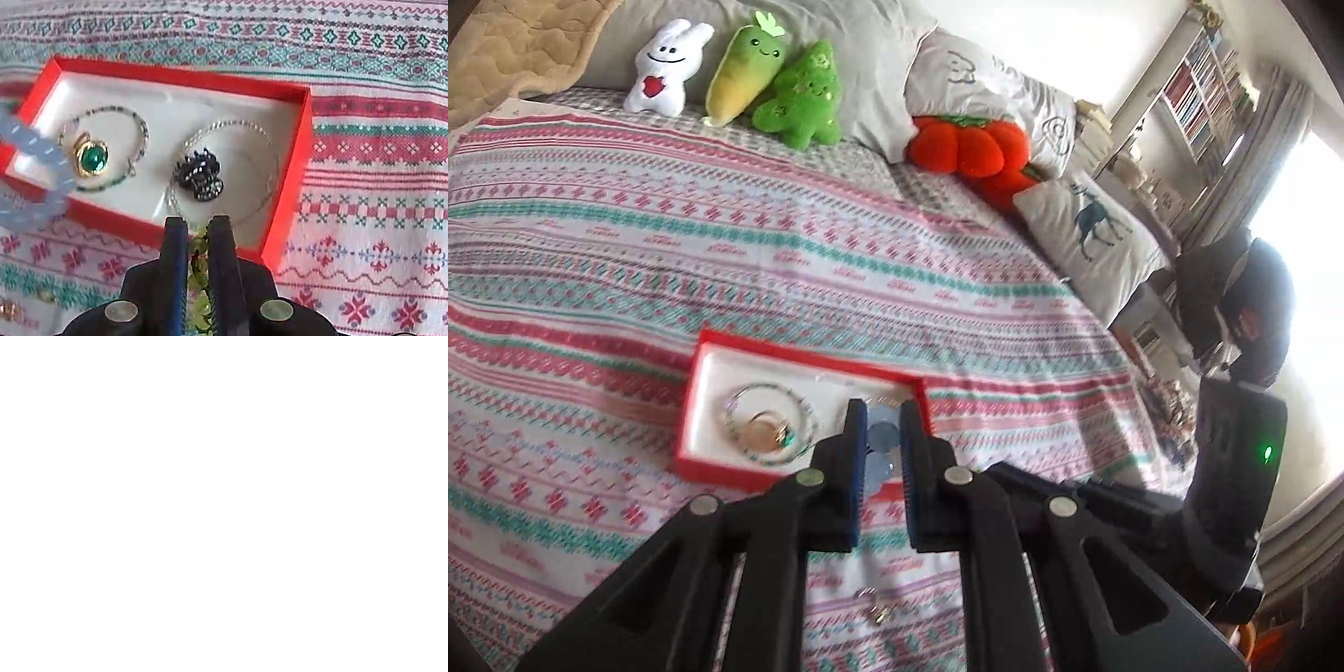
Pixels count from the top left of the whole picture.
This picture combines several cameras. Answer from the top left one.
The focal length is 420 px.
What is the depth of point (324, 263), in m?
0.21
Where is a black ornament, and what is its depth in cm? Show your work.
Pixel: (198, 175)
Edges: (192, 151), (201, 202)
Size in the image = sqrt((201 - 192)^2 + (202 - 151)^2) = 52 px
Real size: about 2.7 cm
Depth = focal length * real size / size in the image = 420 * 2.7 / 52 = 21.8 cm
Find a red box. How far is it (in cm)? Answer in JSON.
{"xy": [184, 76], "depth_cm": 24.3}
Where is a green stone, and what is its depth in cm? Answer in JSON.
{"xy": [92, 158], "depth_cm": 23.3}
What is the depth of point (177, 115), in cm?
24.8
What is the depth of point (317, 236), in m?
0.22
